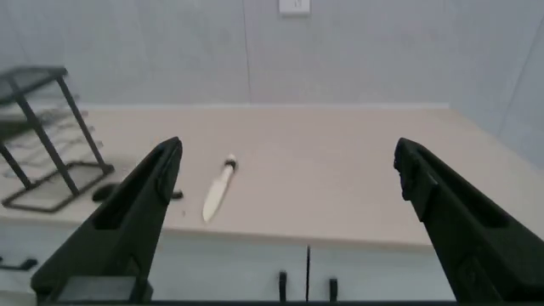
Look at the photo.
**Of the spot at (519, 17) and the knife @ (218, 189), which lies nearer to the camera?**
knife @ (218, 189)

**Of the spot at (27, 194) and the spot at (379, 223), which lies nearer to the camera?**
spot at (379, 223)

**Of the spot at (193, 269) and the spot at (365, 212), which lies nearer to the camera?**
spot at (365, 212)

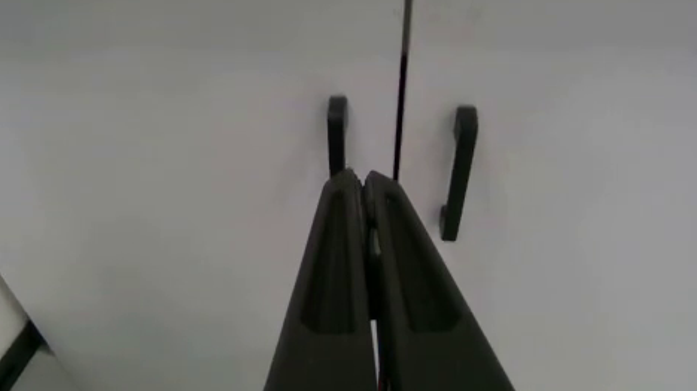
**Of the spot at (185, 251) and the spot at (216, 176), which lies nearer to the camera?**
spot at (216, 176)

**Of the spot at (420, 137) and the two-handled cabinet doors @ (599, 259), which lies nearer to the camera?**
spot at (420, 137)

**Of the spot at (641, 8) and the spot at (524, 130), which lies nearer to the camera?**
spot at (641, 8)

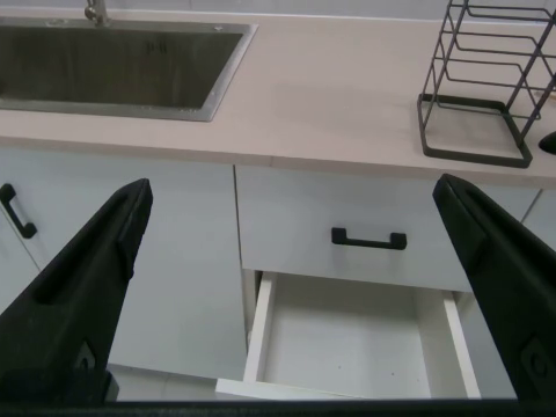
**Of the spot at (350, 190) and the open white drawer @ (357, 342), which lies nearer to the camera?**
spot at (350, 190)

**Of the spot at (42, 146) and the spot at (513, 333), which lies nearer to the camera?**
spot at (513, 333)

